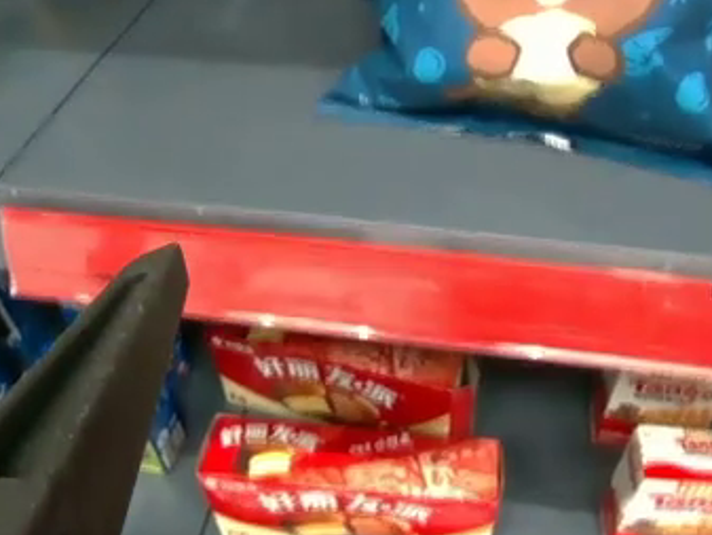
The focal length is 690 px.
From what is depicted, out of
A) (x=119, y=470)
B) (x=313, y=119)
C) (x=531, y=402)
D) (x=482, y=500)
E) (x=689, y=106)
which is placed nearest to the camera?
(x=119, y=470)

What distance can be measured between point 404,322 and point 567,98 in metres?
0.110

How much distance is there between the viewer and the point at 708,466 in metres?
0.465

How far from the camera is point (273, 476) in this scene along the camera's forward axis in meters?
0.511

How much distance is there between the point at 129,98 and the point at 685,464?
1.395 ft

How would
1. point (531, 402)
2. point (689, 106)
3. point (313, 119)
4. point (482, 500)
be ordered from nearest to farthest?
point (689, 106), point (313, 119), point (482, 500), point (531, 402)

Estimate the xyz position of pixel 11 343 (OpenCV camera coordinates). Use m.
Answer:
(-0.326, 0.073, 0.683)

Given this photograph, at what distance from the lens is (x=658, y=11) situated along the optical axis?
238 mm

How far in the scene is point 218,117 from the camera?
0.330 m

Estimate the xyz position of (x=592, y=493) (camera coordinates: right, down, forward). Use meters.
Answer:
(0.206, 0.196, 0.578)

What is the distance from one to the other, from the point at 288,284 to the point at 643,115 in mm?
156

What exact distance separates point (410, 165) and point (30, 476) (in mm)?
238

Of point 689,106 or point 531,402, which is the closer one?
point 689,106

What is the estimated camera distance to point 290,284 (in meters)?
0.284

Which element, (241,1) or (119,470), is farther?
(241,1)

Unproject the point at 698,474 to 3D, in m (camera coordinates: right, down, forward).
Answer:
(0.241, 0.146, 0.463)

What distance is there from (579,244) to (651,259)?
0.091 ft

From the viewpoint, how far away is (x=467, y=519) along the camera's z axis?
1.646 ft

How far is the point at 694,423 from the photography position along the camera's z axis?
55.8 centimetres

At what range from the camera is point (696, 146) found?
0.896 feet

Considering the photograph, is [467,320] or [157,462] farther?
[157,462]

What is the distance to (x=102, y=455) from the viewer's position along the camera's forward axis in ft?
0.294

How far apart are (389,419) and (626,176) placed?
0.358 metres
